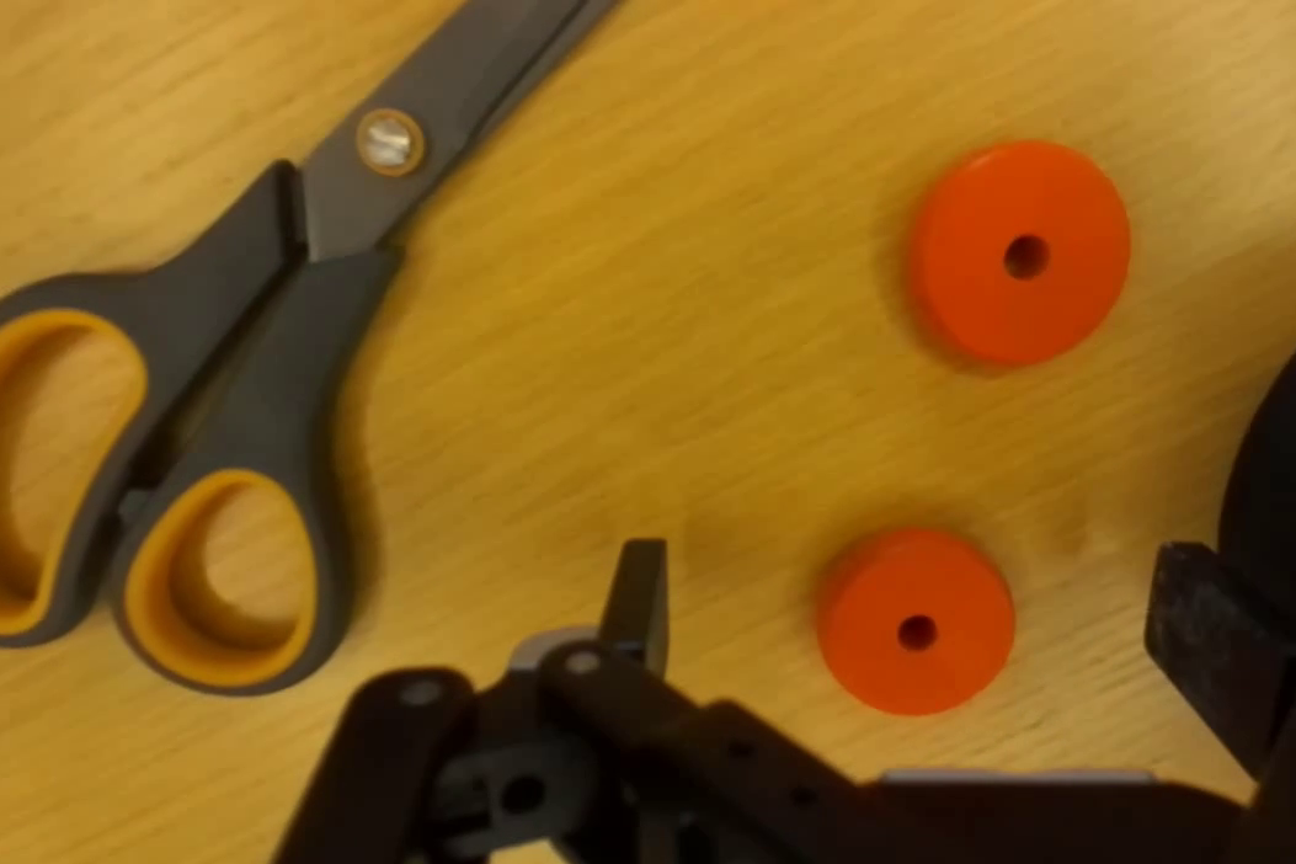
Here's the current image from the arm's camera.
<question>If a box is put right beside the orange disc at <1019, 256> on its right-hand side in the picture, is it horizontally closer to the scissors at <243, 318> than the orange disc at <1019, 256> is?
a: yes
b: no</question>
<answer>b</answer>
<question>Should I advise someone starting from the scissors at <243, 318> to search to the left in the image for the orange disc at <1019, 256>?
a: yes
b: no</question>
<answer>b</answer>
